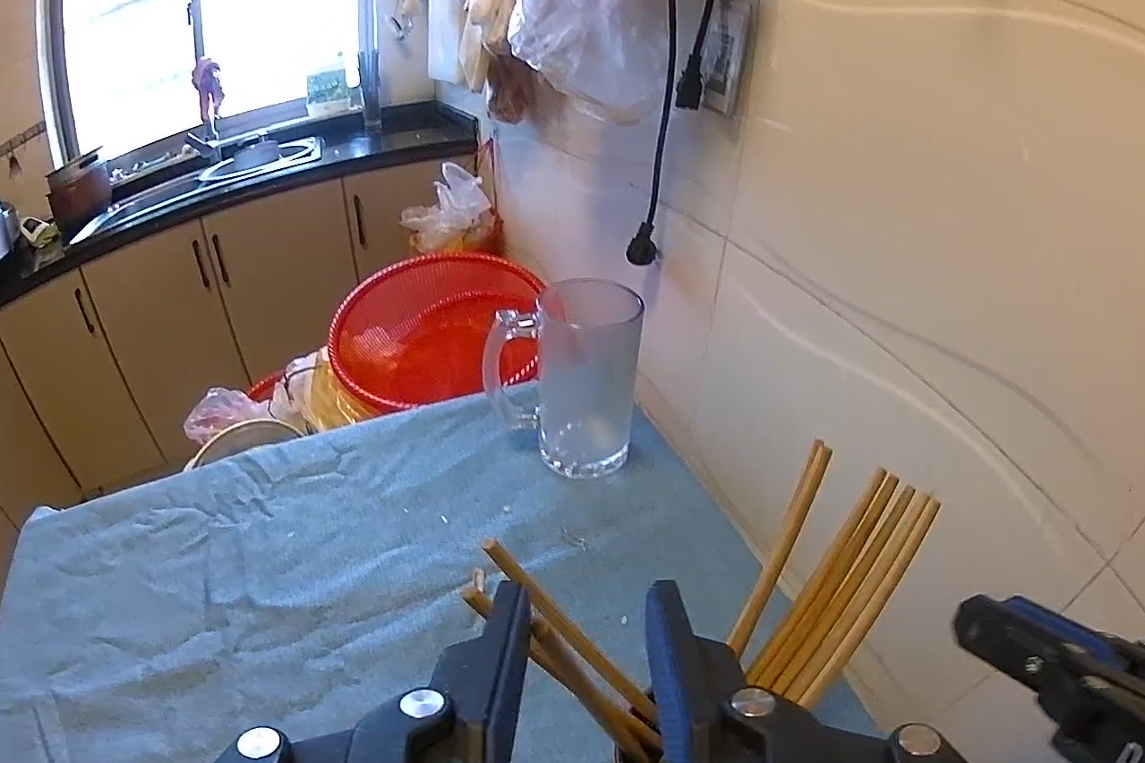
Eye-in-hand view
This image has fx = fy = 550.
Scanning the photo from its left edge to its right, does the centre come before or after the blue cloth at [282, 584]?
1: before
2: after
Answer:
2: after
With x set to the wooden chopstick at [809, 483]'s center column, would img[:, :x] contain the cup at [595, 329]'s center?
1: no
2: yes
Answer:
2: yes
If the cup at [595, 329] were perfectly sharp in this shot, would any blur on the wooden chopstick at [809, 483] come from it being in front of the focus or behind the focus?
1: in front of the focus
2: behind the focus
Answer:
1: in front of the focus
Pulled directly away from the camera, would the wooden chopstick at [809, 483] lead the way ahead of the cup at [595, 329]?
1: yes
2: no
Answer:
2: no
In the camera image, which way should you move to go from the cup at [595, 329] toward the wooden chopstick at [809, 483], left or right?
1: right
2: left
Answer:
1: right
